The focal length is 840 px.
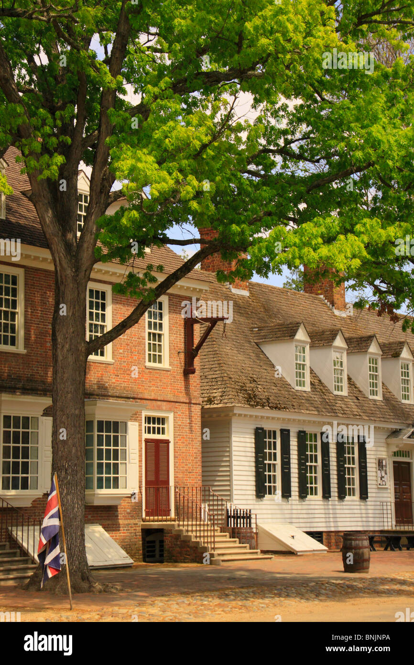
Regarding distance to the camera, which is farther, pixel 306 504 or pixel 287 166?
pixel 306 504

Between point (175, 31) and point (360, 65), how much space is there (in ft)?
11.2

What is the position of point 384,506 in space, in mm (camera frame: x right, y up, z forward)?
(6459, -6338, 30438)

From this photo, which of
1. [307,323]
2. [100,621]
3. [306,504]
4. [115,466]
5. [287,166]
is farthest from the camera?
[307,323]

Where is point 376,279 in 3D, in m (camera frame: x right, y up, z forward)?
(3.10, 0.97, 15.30)

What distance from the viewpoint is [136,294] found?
1555 cm

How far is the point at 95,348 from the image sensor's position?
15602mm

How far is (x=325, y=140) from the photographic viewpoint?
14.9 meters

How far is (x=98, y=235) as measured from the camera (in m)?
14.9

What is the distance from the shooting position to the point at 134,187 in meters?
13.6

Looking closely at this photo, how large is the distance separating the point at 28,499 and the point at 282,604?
25.4 feet

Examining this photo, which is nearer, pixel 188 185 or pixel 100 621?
pixel 100 621

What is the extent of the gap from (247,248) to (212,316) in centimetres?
926

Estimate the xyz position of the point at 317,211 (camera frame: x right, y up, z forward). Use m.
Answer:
(1.99, 2.19, 15.09)

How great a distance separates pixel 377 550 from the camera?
26859mm

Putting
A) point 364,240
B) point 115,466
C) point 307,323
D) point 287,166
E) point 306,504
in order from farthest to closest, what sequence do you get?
point 307,323, point 306,504, point 115,466, point 287,166, point 364,240

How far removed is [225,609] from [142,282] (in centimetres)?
626

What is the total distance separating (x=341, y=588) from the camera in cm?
1504

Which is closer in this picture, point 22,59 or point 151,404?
point 22,59

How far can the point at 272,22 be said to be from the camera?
1388 cm

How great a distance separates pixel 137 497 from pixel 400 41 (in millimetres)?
12628

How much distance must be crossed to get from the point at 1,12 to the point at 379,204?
296 inches

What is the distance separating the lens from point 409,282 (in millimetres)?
14953
